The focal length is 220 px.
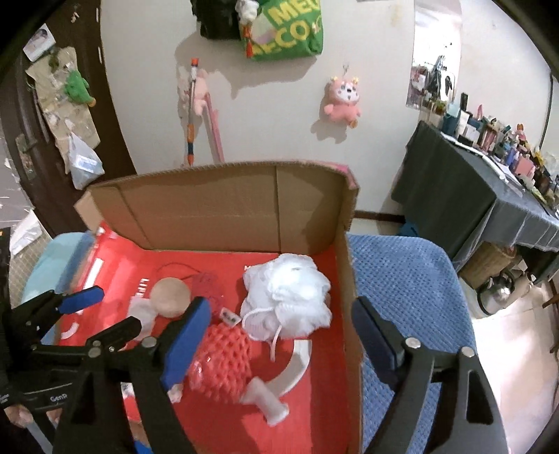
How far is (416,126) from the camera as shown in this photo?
0.844 meters

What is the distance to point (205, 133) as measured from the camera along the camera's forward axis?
1028 mm

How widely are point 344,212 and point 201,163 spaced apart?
1194 mm

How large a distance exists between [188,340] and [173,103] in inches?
50.89

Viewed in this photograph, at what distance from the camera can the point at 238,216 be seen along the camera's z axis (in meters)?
0.248

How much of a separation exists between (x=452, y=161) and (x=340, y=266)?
79.0cm

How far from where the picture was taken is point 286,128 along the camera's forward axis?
1.000 m

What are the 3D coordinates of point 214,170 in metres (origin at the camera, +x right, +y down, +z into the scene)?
(-0.066, -0.072, 0.202)

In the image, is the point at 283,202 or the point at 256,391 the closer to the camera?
the point at 256,391

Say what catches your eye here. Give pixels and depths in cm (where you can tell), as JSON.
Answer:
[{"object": "kettle", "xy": [496, 293]}, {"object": "blue knitted blanket", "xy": [402, 297], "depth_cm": 24.4}, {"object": "wrapped orange-red mesh sponge", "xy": [224, 363]}, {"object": "dark cloth", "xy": [489, 196]}]

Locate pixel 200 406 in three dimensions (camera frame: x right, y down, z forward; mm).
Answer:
(-84, 172, 164)

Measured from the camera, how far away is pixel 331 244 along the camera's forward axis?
0.271m

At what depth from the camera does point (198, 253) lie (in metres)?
0.299

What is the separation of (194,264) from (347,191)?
223 mm

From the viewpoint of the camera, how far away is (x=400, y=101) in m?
0.768

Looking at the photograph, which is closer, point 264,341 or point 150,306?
point 264,341

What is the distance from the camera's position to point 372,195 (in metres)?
1.245

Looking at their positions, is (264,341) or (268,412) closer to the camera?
(268,412)
